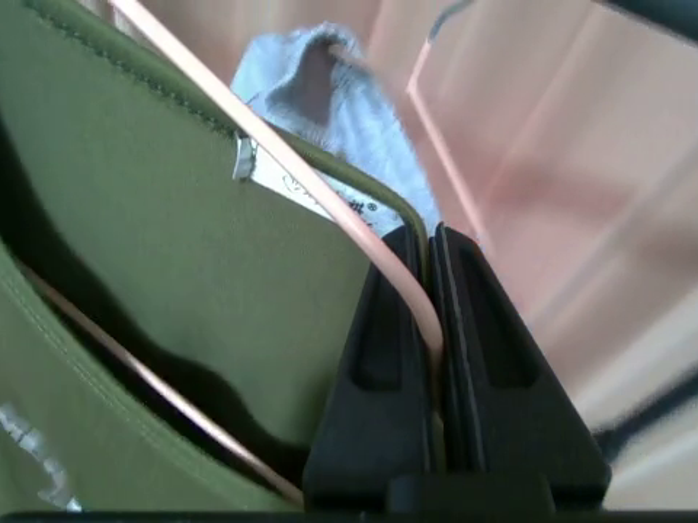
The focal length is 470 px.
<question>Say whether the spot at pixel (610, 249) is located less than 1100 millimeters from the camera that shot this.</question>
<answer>Yes.</answer>
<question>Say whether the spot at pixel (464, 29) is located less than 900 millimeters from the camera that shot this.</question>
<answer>Yes.</answer>
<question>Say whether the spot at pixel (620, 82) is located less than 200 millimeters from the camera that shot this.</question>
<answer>No.</answer>
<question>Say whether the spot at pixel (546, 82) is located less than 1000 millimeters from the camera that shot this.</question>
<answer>Yes.</answer>
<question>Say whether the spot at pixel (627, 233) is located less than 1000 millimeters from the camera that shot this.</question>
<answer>Yes.</answer>
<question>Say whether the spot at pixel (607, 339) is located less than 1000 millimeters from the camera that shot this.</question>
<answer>Yes.</answer>
